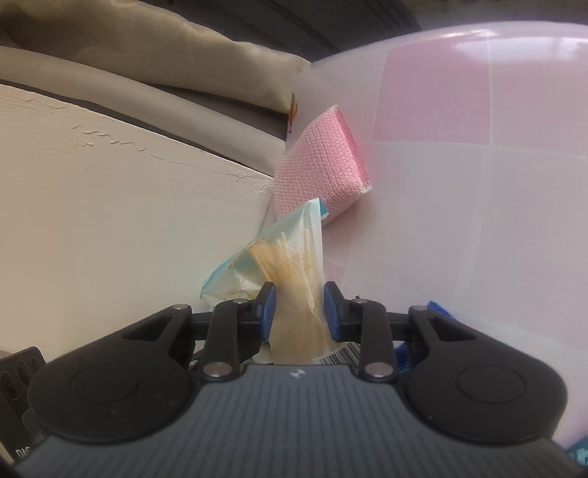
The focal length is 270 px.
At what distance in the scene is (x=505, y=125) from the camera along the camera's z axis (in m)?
0.126

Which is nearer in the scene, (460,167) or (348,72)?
(460,167)

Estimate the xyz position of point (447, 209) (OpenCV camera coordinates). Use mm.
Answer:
(96, -13, 156)

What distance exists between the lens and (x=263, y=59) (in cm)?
23.6

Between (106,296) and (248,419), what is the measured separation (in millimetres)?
245

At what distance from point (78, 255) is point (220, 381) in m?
0.224

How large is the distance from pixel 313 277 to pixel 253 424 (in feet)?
0.312

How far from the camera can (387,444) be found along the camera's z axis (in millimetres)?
36

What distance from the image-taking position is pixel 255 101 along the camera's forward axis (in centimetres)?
26.5

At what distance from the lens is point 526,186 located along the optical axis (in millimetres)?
115

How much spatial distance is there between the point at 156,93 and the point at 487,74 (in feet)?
0.879

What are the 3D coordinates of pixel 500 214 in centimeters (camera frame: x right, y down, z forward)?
(11.9, -0.9, 12.7)

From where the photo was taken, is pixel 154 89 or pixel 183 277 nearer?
pixel 154 89

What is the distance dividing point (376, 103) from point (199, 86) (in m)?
0.164

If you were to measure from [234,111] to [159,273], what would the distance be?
0.182 metres

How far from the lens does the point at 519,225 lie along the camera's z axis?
0.117m

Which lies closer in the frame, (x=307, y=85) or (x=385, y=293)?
(x=385, y=293)

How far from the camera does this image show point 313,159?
211mm

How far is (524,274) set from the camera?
0.111 meters

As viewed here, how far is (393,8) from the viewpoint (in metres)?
0.413

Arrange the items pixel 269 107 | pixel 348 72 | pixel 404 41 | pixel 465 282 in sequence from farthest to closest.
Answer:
pixel 269 107 > pixel 348 72 > pixel 404 41 > pixel 465 282

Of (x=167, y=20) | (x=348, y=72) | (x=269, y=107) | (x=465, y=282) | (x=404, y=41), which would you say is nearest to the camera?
(x=465, y=282)

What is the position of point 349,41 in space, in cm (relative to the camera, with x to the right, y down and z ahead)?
(9.0, -31.2, 37.3)
